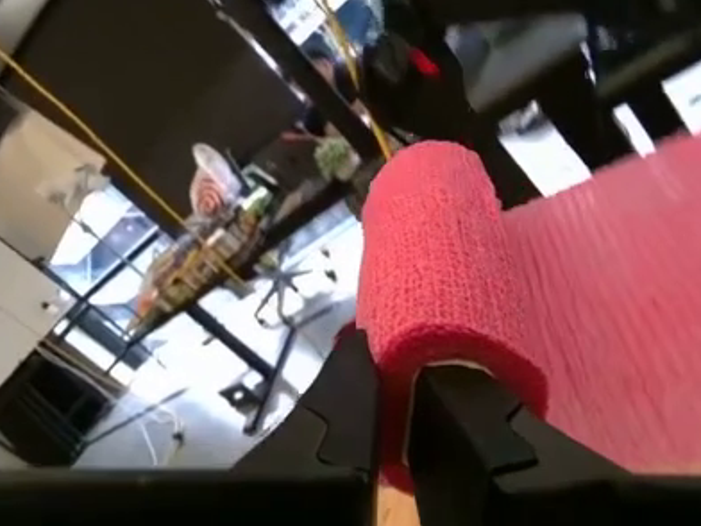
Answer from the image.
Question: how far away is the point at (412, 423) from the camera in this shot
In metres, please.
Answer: It's about 0.091 metres away.

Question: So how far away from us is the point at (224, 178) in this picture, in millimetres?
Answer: Its depth is about 3483 millimetres.

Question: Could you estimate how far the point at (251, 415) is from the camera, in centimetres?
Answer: About 318.1 centimetres.

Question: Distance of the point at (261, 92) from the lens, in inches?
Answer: Close to 130.9 inches.

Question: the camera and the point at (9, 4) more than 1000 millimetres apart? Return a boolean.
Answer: true

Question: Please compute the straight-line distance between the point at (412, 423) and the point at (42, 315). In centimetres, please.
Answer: About 492.1 centimetres.

